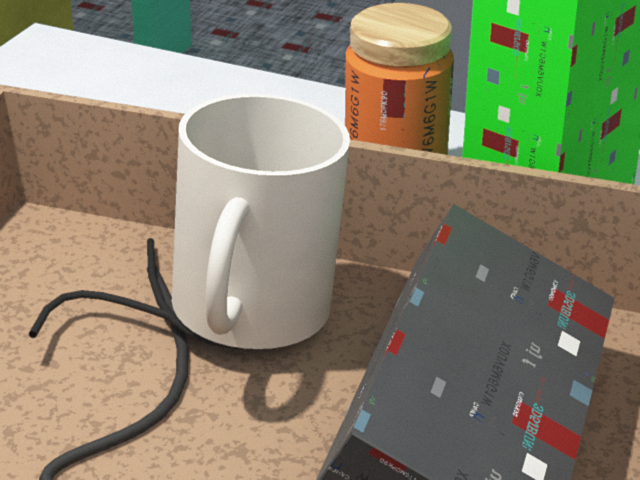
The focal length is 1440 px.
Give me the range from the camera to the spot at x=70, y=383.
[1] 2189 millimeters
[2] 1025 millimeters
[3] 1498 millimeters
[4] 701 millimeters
[4]
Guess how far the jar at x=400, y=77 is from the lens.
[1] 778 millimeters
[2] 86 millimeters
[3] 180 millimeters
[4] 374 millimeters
[1]
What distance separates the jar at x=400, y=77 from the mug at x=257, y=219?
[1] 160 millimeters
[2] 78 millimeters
[1]
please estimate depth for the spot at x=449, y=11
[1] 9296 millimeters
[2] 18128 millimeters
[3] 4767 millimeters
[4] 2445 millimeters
[4]
